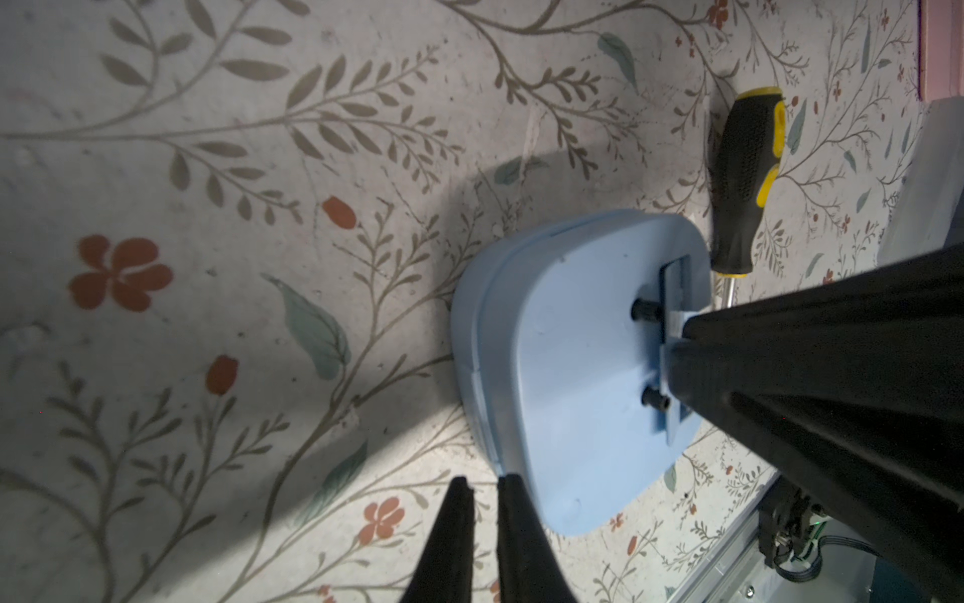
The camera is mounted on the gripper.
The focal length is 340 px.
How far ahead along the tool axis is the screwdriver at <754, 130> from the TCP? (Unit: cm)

10.7 cm along the approach axis.

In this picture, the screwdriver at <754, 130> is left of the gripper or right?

Right, no doubt.

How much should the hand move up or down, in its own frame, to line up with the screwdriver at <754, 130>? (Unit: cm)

Shift 8.4 cm up.

